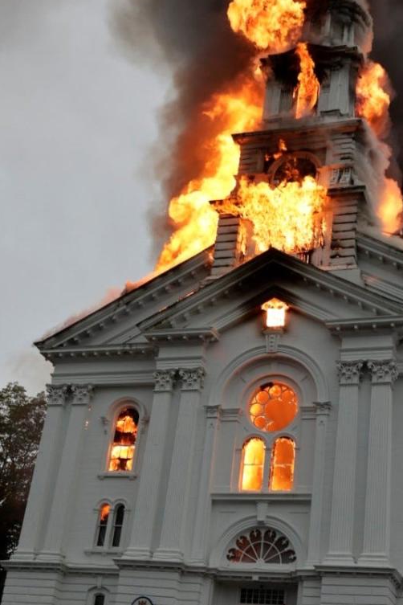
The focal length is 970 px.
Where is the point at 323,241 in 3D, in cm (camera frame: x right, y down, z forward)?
(472, -237, 3769)

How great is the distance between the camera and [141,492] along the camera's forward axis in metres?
34.7

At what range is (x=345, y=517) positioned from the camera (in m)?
31.4

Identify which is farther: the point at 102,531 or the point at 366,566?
the point at 102,531

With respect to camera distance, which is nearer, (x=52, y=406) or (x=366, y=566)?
(x=366, y=566)

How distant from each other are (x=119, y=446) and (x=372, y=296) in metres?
11.3

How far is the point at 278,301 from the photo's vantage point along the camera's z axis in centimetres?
3581

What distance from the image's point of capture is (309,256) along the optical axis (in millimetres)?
37936

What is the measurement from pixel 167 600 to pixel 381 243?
1490 centimetres

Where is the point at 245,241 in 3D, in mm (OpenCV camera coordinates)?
(1769, -2466, 39310)

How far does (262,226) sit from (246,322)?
5049 mm

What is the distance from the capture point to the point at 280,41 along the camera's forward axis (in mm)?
46307

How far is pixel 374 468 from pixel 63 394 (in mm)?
13097

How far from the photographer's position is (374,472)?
3179 centimetres

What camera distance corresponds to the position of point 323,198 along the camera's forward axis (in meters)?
38.3

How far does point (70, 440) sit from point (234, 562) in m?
8.32

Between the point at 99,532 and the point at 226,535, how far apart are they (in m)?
5.19

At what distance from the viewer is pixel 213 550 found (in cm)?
3346

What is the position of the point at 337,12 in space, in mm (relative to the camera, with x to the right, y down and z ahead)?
(6510, -13870, 46303)

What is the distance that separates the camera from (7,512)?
176 ft

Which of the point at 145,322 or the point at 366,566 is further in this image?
the point at 145,322
